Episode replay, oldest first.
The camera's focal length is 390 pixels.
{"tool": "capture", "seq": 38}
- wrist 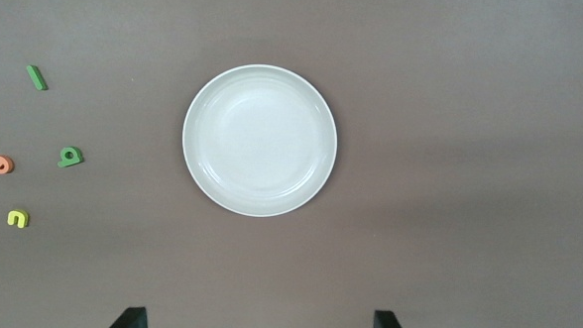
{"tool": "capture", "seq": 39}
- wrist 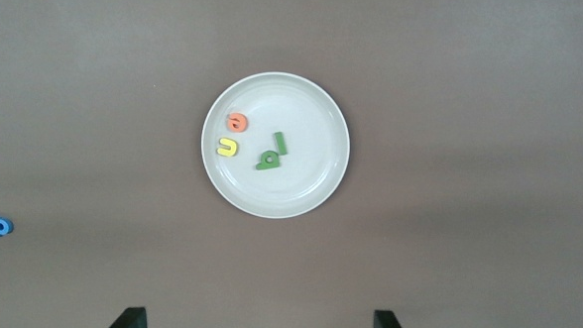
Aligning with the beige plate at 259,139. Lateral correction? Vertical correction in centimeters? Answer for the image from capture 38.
Left: 2.6cm, then up: 7.2cm
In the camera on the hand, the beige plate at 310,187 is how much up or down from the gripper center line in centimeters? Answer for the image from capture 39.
Up: 0.3cm
